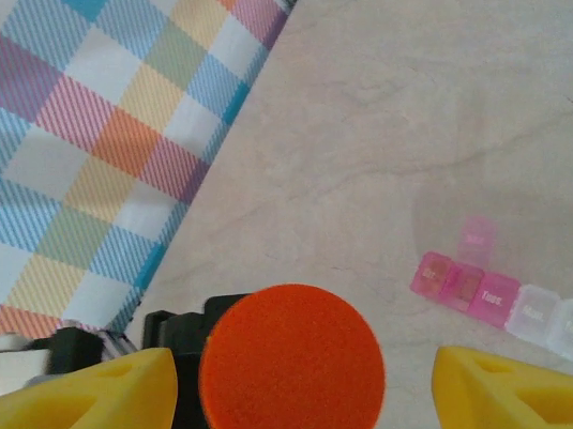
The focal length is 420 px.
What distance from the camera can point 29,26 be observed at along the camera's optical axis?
1.922 feet

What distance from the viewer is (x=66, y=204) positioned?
66.6 centimetres

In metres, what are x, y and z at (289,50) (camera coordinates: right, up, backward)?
(0.006, 0.282, -0.720)

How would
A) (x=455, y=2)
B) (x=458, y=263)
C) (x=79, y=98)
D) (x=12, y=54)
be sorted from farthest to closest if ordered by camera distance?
1. (x=79, y=98)
2. (x=12, y=54)
3. (x=455, y=2)
4. (x=458, y=263)

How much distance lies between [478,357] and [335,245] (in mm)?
396

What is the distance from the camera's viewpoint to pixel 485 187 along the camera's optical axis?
0.387 meters

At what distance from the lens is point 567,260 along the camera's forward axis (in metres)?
0.319

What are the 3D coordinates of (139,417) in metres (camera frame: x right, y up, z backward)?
(-0.026, -0.036, -0.074)

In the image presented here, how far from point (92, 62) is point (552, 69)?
0.614 metres

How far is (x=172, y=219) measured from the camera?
0.790 m

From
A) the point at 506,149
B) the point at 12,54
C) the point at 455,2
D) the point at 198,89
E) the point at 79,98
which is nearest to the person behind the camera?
the point at 506,149

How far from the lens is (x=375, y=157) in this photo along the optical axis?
1.615 feet

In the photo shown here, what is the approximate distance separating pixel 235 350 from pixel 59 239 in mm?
654

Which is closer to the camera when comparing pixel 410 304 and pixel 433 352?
pixel 433 352

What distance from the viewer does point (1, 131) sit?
1.937 feet

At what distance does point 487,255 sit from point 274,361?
1.003 ft

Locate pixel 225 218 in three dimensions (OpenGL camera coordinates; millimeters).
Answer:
(-91, -6, -638)

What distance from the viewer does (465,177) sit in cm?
40.6

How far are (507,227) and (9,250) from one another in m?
0.661

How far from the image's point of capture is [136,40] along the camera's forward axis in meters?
0.681

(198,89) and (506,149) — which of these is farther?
(198,89)

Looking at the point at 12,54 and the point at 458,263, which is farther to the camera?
the point at 12,54

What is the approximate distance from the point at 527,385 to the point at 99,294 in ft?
2.498
